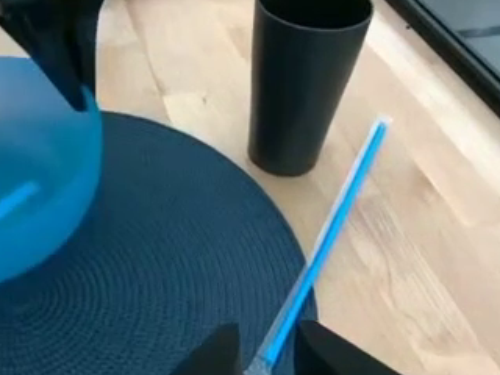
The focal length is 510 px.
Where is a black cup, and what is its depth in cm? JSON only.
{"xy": [313, 8], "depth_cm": 35.5}
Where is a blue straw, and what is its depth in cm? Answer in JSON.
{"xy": [267, 355], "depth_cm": 30.3}
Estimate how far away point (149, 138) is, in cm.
41.9
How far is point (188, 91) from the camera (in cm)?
46.6
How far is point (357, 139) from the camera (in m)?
0.438
